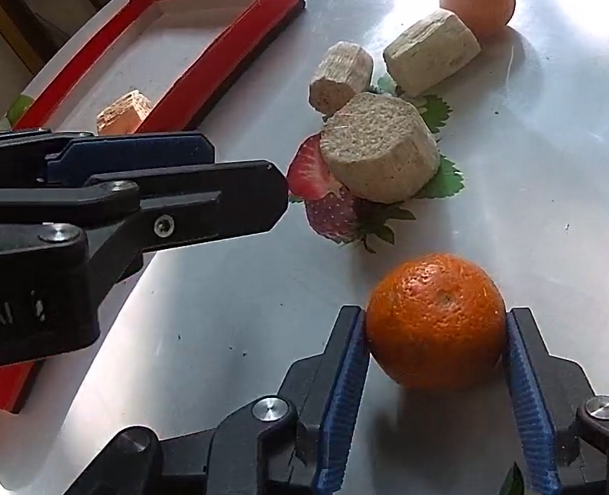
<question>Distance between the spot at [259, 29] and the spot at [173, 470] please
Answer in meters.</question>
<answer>About 0.234 meters</answer>
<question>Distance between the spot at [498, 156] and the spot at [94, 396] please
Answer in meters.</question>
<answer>About 0.194 meters</answer>
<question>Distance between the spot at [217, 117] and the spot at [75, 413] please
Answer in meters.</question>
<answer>About 0.166 meters</answer>
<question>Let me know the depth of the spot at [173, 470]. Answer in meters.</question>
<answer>About 0.077 meters</answer>
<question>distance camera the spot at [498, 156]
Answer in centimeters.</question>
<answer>About 15.3 centimeters</answer>
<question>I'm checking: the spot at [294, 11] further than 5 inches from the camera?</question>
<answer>Yes</answer>
